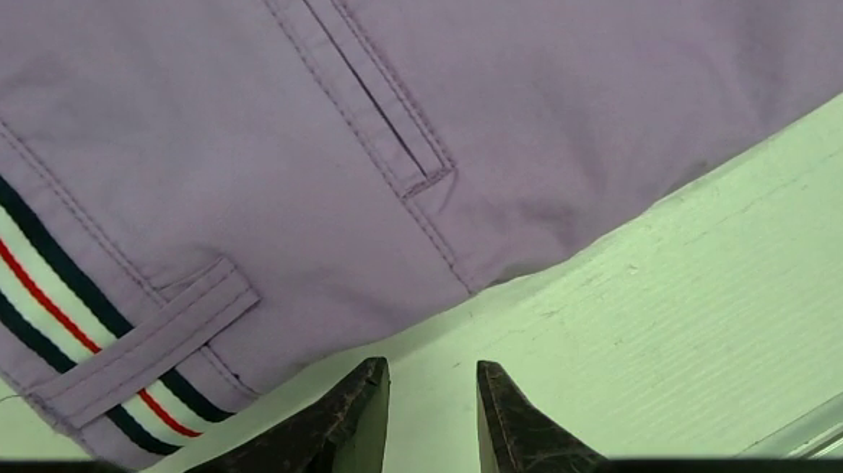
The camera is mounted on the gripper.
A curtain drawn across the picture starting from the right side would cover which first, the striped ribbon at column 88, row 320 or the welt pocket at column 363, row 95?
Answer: the welt pocket
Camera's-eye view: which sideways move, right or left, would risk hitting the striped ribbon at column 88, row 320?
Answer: left
